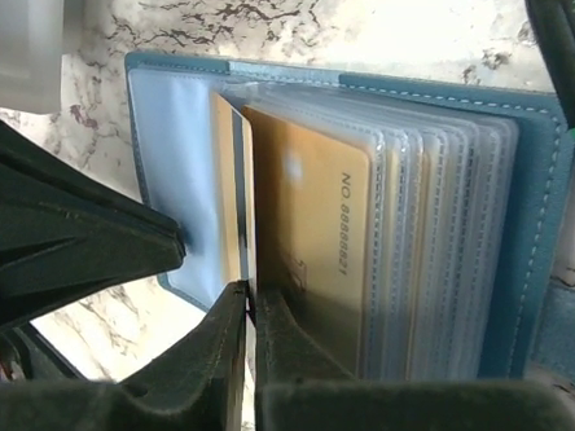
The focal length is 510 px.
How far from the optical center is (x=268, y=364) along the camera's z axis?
8.6cm

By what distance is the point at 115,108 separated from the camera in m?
0.217

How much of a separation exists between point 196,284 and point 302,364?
12.7 centimetres

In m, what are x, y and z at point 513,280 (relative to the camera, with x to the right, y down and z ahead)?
(0.051, 0.015, 0.115)

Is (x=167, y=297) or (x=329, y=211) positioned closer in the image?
(x=329, y=211)

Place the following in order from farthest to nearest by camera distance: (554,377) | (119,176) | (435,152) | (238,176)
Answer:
(119,176)
(238,176)
(554,377)
(435,152)

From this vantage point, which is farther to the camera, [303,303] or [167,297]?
[167,297]

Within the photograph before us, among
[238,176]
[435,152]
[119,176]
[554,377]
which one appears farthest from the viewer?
[119,176]

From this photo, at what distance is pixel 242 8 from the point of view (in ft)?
0.493

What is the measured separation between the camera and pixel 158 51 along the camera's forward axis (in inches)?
7.23

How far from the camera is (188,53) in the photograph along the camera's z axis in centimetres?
17.3

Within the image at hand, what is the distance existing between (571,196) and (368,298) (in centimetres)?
4.7

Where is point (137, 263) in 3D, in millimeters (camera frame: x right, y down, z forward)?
(-56, 18, 188)

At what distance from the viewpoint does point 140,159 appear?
0.670ft

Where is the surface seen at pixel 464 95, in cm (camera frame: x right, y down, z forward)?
(3.8, -2.6, 11.2)

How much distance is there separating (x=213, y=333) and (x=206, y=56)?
0.101 metres

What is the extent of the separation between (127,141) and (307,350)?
15.7 centimetres

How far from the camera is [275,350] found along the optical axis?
9.3 centimetres

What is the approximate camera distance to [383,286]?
108 mm

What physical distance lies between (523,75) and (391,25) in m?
0.033

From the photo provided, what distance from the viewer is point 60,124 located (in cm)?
26.0

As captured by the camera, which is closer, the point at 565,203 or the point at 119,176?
the point at 565,203

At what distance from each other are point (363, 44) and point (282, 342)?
0.249ft
